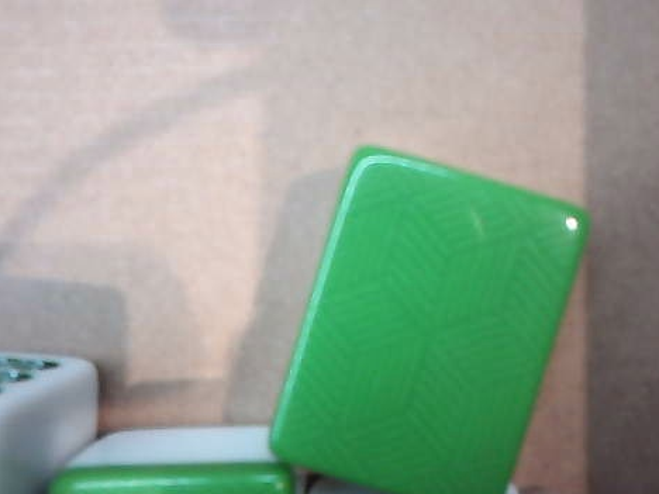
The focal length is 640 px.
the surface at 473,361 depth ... 8.0 cm.
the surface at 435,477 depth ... 8.0 cm.
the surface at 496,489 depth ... 7.9 cm.
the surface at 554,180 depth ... 10.1 cm.
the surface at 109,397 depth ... 10.6 cm.
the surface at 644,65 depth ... 10.0 cm.
